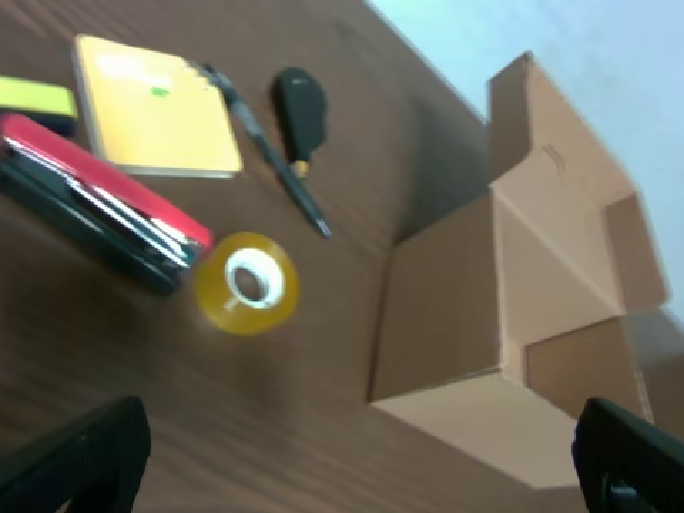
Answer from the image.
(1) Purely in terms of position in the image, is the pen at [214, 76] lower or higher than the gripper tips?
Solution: Higher.
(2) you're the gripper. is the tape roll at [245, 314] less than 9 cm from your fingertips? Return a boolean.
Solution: False
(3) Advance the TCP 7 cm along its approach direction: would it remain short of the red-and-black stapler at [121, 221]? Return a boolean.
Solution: True
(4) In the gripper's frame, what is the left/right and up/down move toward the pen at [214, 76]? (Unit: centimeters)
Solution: Left: 9.6 cm; up: 4.5 cm.
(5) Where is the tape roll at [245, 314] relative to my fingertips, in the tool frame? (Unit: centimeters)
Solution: Left: 5.9 cm; down: 6.4 cm; forward: 13.7 cm.
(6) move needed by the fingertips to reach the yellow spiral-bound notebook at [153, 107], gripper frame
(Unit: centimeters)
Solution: Left: 11.7 cm; up: 3.3 cm; forward: 20.2 cm.
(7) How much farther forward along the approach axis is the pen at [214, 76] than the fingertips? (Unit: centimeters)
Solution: 25.8 cm.
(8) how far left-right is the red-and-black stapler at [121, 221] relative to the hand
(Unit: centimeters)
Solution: Left: 11.2 cm.
